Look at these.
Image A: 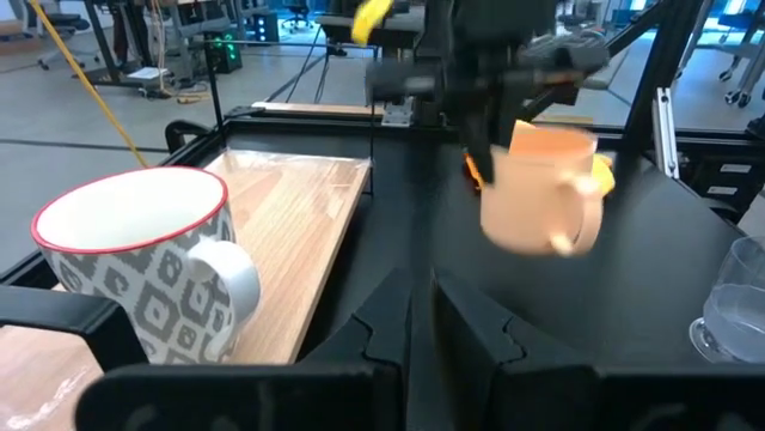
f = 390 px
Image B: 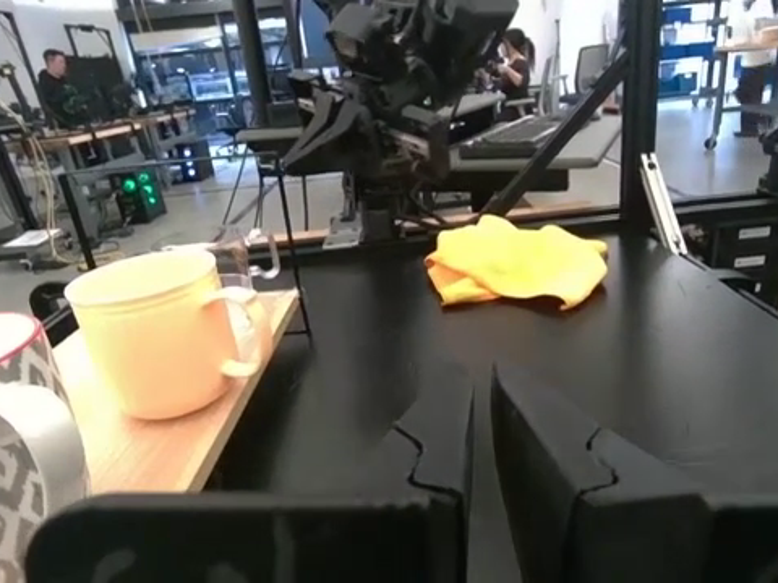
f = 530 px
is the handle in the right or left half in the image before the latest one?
left
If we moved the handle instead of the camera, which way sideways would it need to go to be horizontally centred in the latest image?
right
